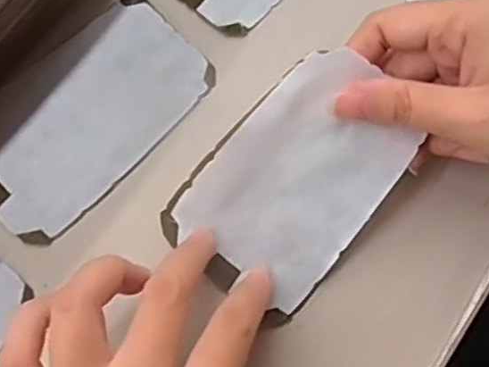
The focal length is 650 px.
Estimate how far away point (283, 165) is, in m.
0.281
